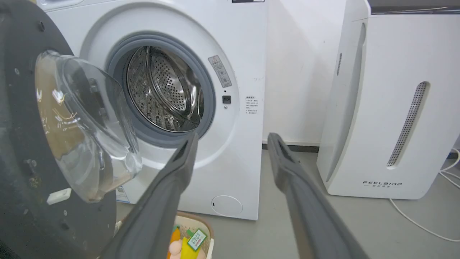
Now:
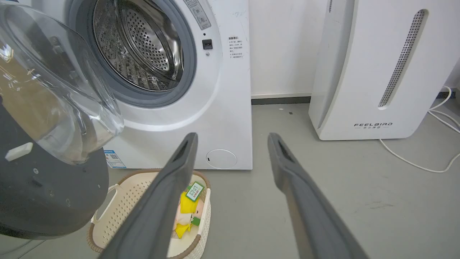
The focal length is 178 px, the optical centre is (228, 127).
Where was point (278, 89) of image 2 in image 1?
[286, 136]
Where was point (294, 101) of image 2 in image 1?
[302, 149]
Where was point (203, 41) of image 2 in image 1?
[223, 96]
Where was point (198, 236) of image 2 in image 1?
out of view
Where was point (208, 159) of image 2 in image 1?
[213, 204]
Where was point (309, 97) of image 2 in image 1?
[317, 147]
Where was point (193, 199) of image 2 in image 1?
[194, 248]
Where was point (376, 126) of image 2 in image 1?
[385, 185]
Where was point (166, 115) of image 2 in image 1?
hidden
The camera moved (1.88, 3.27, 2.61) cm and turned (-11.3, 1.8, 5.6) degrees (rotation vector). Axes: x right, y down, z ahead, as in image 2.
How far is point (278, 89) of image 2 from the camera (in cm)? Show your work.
Same point in image 1: (286, 136)
Lens distortion: small
Corrected for the turn = (286, 136) rotated by (11.3, -1.8, -5.6) degrees = (279, 95)
Disparity in y = 95 - 89 = 6 px, too small to triangulate
Depth ≈ 98.5 cm
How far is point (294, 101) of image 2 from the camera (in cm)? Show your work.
Same point in image 1: (302, 149)
Lens distortion: small
Corrected for the turn = (302, 149) rotated by (11.3, -1.8, -5.6) degrees = (296, 107)
Disparity in y = 107 - 101 = 6 px, too small to triangulate
Depth ≈ 102.3 cm
